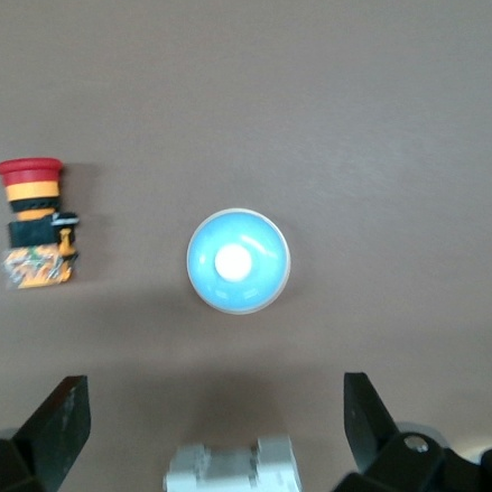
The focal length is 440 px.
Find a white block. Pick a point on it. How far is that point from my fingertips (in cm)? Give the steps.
Where the fingertips would meet: pixel (216, 382), depth ≈ 16.4 cm
White block: pixel (231, 470), depth ≈ 25.3 cm
Forward = object depth - fingertip depth = 25.3 - 16.4 = 8.9 cm
Right of the fingertips ≈ 0.3 cm
Down from the fingertips ≈ 8.4 cm
Straight-line distance = √(forward² + right² + down²) = √(8.9² + 0.3² + 8.4²) = 12.2 cm
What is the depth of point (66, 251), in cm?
27.2
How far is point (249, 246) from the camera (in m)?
0.257
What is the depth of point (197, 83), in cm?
28.5
